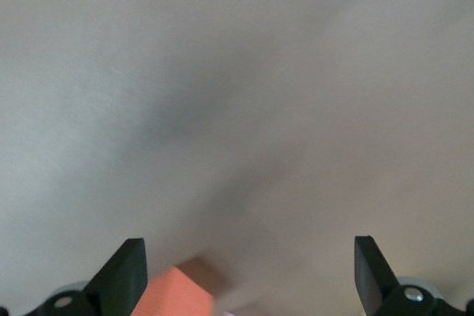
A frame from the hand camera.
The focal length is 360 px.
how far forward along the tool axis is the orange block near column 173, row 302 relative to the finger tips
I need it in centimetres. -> 16.7 centimetres
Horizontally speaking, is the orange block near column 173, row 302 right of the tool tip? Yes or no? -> No
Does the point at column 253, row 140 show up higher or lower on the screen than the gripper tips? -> Higher
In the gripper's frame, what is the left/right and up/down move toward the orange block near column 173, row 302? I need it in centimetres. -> 8.7 centimetres left; 14.9 centimetres down
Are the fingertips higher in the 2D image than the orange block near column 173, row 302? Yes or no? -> Yes
